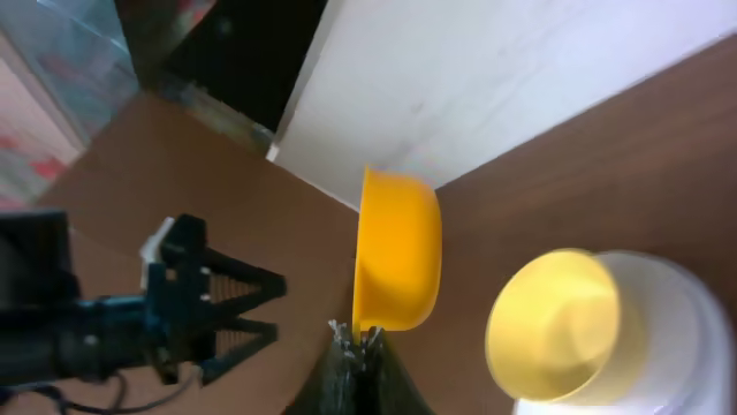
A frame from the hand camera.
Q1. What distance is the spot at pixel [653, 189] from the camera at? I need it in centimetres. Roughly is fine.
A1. ~36cm

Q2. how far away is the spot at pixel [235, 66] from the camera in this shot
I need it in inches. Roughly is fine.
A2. ~36in

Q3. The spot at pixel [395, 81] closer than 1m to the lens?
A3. Yes

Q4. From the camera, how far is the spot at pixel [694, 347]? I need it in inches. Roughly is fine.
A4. ~9in

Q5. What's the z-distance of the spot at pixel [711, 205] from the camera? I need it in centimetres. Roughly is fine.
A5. ~30cm

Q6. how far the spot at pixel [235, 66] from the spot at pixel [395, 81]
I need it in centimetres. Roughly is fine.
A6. ~50cm

